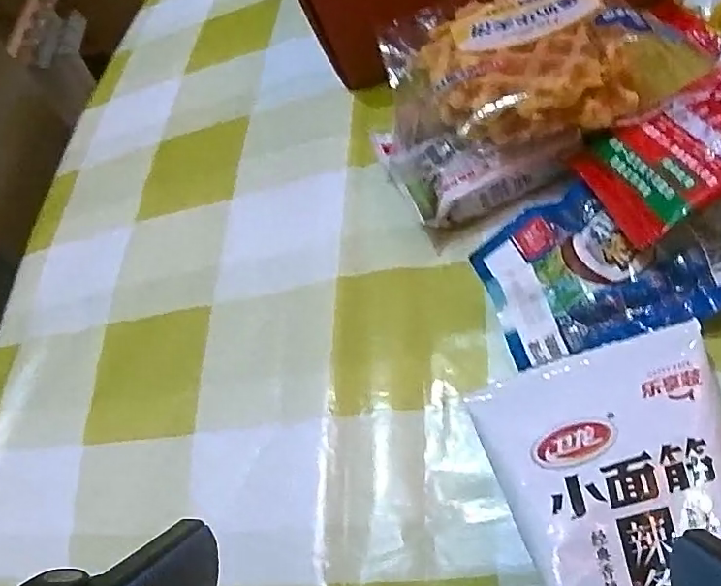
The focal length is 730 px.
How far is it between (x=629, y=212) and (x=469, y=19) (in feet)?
0.35

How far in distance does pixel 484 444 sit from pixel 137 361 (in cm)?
15.6

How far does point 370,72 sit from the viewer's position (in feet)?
1.07

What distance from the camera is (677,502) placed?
0.17 meters

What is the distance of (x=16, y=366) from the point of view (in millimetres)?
318

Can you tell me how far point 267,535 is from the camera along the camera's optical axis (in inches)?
8.98

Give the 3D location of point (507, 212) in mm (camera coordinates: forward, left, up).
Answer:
(263, -54, 30)

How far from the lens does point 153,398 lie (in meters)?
0.28

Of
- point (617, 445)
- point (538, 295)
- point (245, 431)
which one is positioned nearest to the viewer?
point (617, 445)

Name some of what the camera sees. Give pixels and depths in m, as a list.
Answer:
- blue packet [607, 287]: 0.215 m
- white pouch [631, 500]: 0.171 m
- waffle bag [519, 74]: 0.239 m
- checked tabletop [219, 316]: 0.286 m

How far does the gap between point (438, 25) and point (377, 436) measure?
6.62 inches

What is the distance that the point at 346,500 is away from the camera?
0.23 metres

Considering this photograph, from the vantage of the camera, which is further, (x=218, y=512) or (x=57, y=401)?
(x=57, y=401)

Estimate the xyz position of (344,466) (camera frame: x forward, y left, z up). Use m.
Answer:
(0.231, 0.006, -0.056)

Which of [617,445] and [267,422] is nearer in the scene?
[617,445]

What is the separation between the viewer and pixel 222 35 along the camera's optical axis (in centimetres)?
41.3

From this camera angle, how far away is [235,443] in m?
0.25

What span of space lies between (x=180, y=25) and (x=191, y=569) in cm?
40.5
